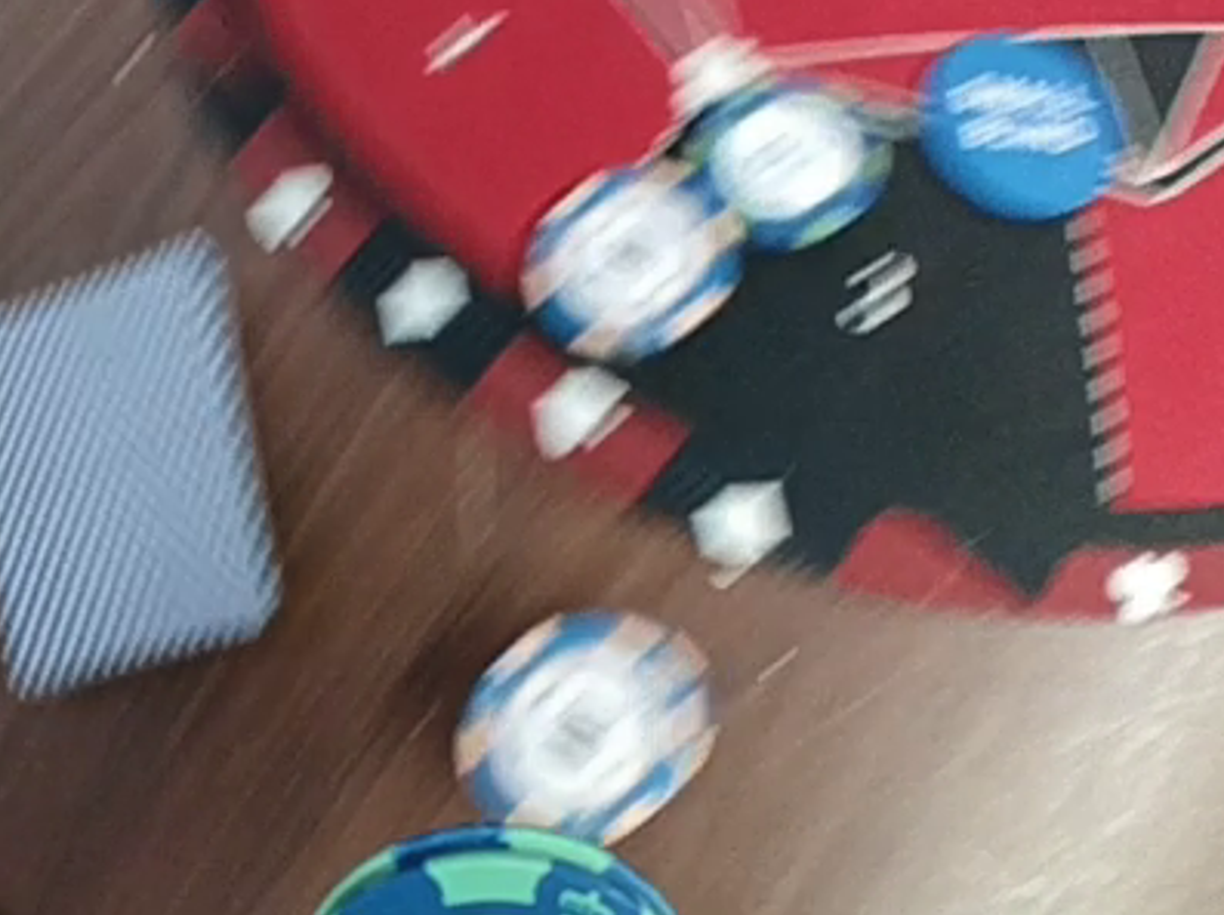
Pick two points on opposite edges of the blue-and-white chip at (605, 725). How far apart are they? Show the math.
True size ≈ 4.5 cm
Endpoints: (474, 699), (709, 747)
Size in pixels = √((709 − 474)² + (747 − 699)²) = 240 px
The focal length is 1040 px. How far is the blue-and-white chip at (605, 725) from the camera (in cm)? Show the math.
Depth = focal length × true size ÷ size in pixels = 1040 × 4.5 ÷ 240 = 19.5 cm
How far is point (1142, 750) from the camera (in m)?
0.191
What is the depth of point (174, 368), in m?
0.219
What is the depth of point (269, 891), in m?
0.211
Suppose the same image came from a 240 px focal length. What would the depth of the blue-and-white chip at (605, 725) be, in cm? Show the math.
Depth = focal length × true size ÷ size in pixels = 240 × 4.5 ÷ 240 = 4.5 cm
